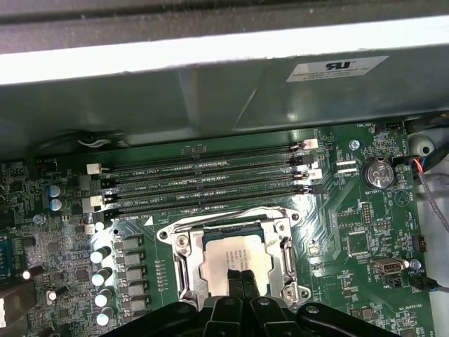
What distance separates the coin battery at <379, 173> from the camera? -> Looks like 20.1 centimetres.
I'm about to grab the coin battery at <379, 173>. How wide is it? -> About 2.4 centimetres, judging by the image.
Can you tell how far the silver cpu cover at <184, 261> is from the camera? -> I'd estimate 18.8 centimetres.
